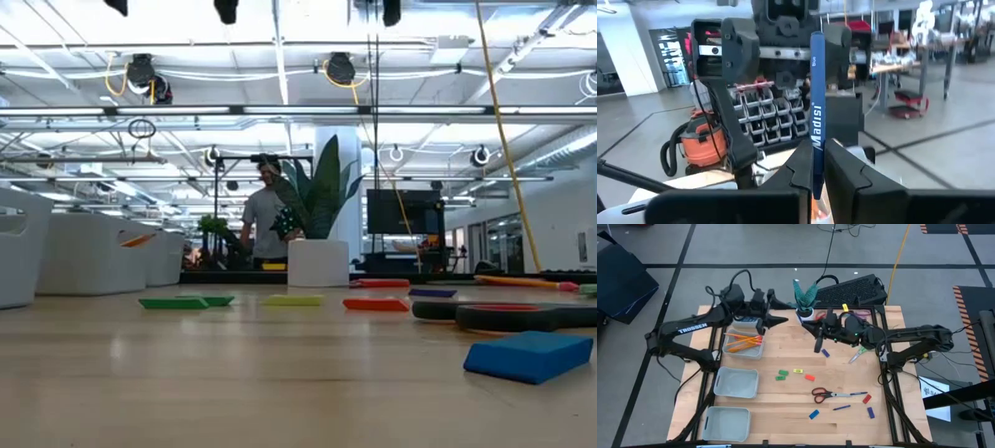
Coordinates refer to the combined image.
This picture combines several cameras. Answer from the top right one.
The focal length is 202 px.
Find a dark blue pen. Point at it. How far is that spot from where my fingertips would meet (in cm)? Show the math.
Where the fingertips would meet: at (816, 147), depth: about 10.9 cm
Dark blue pen: at (816, 118), depth: about 10.1 cm
Ahead = object depth - fingertip depth = 10.1 - 10.9 = -0.8 cm
Right of the fingertips: about -0.1 cm
Down from the fingertips: about -1.6 cm
Straight-line distance = sqrt(ahead^2 + right^2 + down^2) = sqrt((-0.8)^2 + (-0.1)^2 + (-1.6)^2) = 1.8 cm
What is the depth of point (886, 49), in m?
3.610
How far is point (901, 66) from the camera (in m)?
2.667
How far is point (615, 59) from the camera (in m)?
4.620
